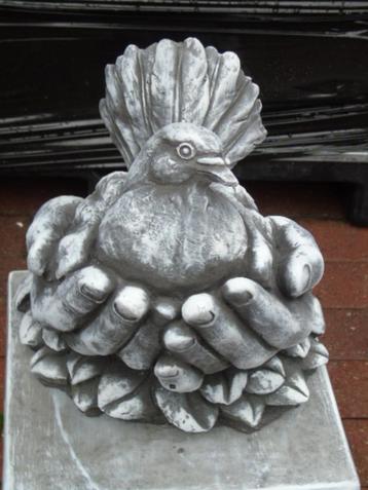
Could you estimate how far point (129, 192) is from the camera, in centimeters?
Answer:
Estimated at 102.4 cm.
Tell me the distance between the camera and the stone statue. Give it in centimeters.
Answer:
100.2 cm or so.
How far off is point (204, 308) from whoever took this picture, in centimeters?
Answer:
About 97.9 cm from the camera.
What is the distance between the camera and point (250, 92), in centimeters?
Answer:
It's 106.0 cm away.
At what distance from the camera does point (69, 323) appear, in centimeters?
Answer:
About 102.7 cm.
